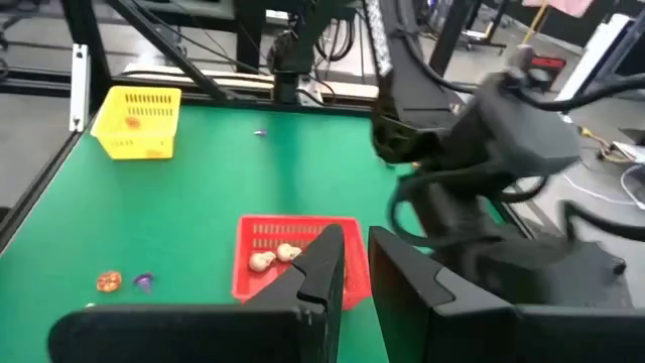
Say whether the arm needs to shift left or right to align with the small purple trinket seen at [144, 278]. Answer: left
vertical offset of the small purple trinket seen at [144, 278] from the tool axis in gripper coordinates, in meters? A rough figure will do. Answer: down 0.18
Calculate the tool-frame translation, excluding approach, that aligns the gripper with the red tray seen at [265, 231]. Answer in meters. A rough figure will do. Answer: left 0.09; down 0.15
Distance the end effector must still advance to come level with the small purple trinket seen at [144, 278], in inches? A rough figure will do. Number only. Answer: 8
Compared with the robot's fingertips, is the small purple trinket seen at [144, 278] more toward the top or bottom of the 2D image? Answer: bottom
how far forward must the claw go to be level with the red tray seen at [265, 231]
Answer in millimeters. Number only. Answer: 274
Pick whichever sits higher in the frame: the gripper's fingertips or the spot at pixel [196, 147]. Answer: the spot at pixel [196, 147]
